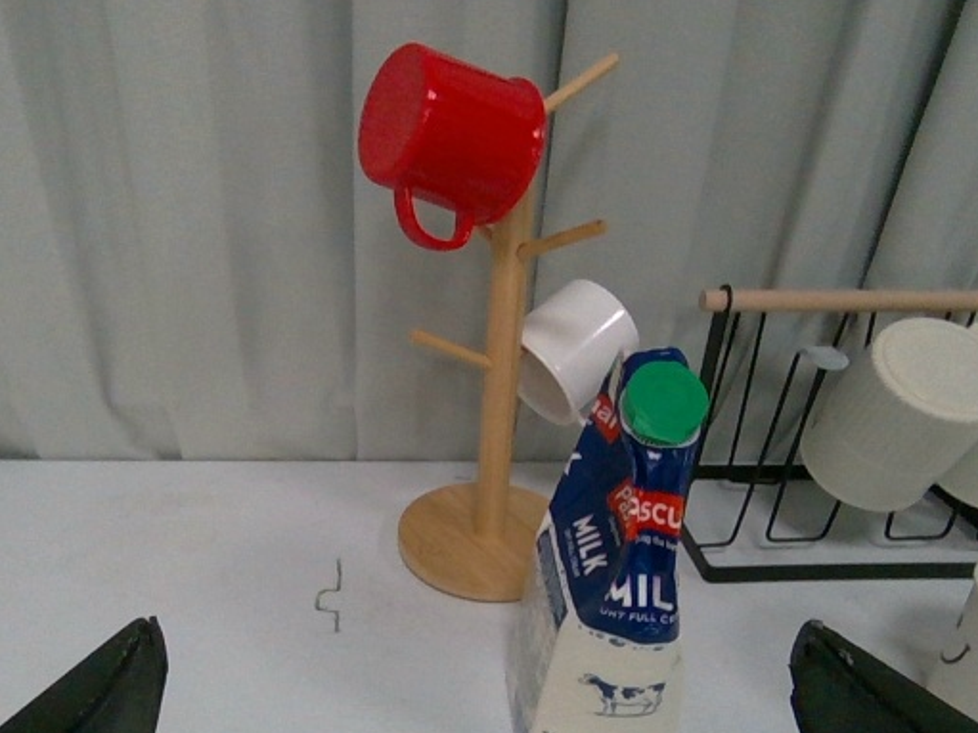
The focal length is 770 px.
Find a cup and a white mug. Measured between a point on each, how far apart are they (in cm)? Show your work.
Cup: at (452, 133), depth ≈ 34.6 cm
White mug: at (919, 397), depth ≈ 40.8 cm
Difference in the image plane ≈ 28.1 cm
Depth difference = 40.8 - 34.6 = 6.2 cm
Distance = √(difference in the image plane² + depth difference²) = √(28.1² + 6.2²) = 28.8 cm
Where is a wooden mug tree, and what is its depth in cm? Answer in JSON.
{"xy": [464, 534], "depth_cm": 52.5}
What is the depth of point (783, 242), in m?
0.517
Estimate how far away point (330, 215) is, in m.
0.498
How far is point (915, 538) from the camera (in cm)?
53.4
